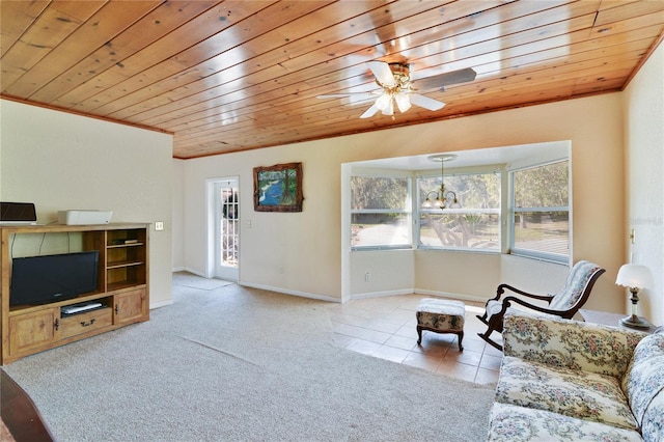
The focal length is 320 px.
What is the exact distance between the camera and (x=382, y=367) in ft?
9.16

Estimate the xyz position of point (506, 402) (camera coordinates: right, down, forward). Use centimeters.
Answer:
(90, 94, 164)

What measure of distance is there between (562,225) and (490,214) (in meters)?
1.08

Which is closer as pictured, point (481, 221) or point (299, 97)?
point (299, 97)

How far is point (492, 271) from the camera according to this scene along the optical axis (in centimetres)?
480

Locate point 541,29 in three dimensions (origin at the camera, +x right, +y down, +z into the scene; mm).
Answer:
(1289, -1180, 1953)

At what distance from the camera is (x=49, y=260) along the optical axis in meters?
3.17

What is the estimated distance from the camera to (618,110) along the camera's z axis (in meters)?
2.94

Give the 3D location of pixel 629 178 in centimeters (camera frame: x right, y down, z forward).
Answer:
(265, -37, 282)

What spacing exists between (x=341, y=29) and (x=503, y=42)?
1.08m

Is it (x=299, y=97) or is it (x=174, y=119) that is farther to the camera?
(x=174, y=119)

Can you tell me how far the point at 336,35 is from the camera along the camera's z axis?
2012 mm

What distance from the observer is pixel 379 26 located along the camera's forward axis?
75.0 inches

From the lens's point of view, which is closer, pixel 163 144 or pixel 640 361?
pixel 640 361

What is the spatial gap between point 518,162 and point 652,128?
2.18 metres

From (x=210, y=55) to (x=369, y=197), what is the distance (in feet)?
11.3

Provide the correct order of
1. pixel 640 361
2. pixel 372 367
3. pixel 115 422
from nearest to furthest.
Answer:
pixel 640 361 → pixel 115 422 → pixel 372 367

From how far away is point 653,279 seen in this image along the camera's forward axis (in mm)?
2232

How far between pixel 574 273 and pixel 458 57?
88.0 inches

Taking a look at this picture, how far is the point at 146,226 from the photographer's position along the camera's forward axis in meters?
3.93

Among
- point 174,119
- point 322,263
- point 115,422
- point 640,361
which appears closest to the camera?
point 640,361

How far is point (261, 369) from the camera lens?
108 inches

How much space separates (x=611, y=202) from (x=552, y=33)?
1.89 m
